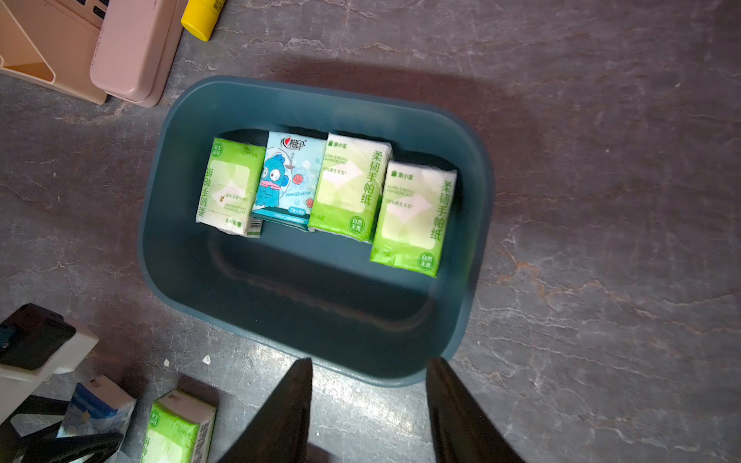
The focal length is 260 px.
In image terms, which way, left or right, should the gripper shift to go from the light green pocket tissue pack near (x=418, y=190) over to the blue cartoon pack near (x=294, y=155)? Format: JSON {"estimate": "left"}
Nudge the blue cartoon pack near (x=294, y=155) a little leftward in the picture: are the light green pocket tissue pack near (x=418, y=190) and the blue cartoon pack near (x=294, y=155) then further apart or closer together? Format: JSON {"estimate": "further apart"}
